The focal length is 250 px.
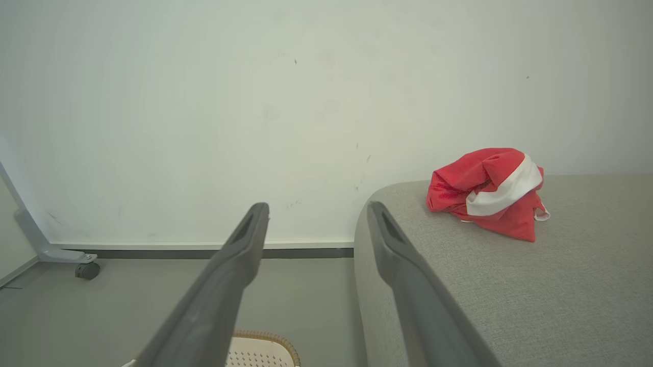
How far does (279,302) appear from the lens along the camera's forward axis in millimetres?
694

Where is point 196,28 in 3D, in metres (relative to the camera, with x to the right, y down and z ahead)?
(-0.301, -0.405, 0.548)

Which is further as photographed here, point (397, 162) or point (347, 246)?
point (347, 246)

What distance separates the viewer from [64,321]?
634 millimetres

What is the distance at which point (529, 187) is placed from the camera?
0.287 metres

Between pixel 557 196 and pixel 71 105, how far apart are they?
3.813 ft

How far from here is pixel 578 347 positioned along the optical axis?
20.3 cm

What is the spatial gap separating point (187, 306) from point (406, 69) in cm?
66.2

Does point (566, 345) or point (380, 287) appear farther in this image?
point (380, 287)

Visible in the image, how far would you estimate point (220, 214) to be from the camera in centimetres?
77.3

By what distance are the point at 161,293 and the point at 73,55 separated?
0.684 metres

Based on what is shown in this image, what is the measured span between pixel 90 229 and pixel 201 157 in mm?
524

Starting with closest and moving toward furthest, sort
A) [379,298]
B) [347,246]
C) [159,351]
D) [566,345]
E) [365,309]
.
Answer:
1. [159,351]
2. [566,345]
3. [379,298]
4. [365,309]
5. [347,246]

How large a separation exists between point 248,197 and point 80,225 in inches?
24.51

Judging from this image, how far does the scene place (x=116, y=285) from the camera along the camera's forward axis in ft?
2.455

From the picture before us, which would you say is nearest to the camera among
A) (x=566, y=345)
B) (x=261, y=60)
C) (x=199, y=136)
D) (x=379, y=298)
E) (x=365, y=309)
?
(x=566, y=345)

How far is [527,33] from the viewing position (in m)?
0.529

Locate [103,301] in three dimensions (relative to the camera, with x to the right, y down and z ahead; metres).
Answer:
(-0.663, 0.293, 0.695)

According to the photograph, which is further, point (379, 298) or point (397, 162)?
point (397, 162)

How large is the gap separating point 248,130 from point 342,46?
31.3cm

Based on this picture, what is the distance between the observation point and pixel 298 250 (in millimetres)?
816

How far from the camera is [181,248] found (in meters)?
0.819

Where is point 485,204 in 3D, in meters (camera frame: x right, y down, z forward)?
(0.210, 0.001, 0.318)
